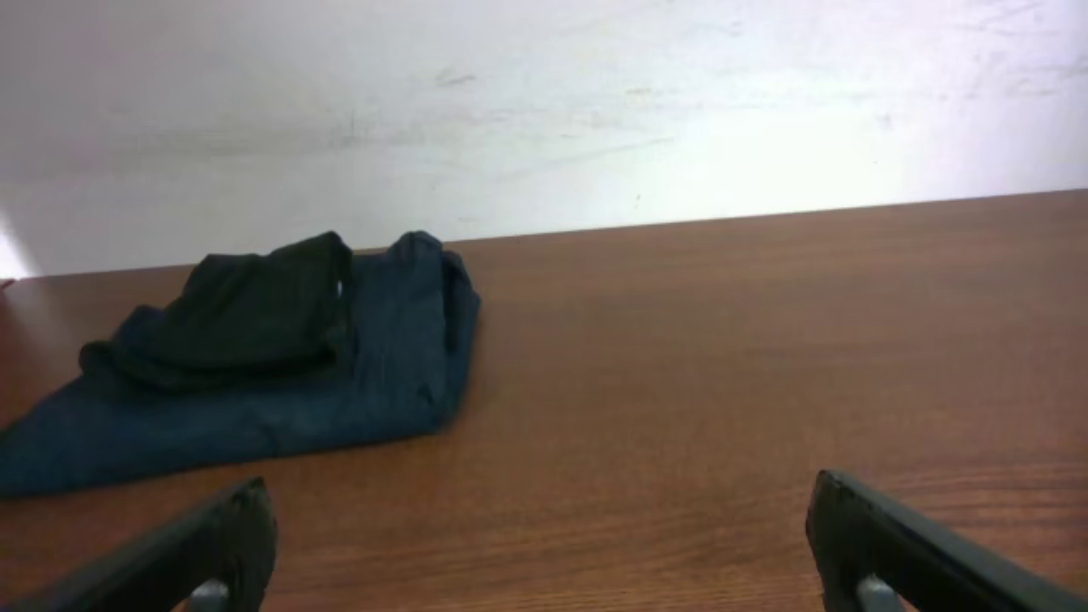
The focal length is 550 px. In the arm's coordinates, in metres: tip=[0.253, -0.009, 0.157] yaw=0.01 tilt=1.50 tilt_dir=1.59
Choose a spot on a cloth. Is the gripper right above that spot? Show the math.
Cloth: at (119, 432)
Spot straight below the gripper: below the image
Offset right in the image ≈ -0.259 m
Offset up in the image ≈ 0.175 m
Image right, in the arm's axes = (cos(yaw), sin(yaw)) = (cos(0.01), sin(0.01)) = (1.000, 0.010)
Image up, in the arm's axes = (-sin(yaw), cos(yaw)) = (-0.010, 1.000)
Move = offset right · image right + offset up · image up = -0.259 · (1.000, 0.010) + 0.175 · (-0.010, 1.000) = (-0.261, 0.172) m
Goal = tip + move = (0.253, -0.009) + (-0.261, 0.172) = (-0.008, 0.163) m
Distance to move = √((-0.261)² + 0.172²) = 0.313 m
Lined up (within 0.02 m)? 0.313 ≥ 0.02, so no
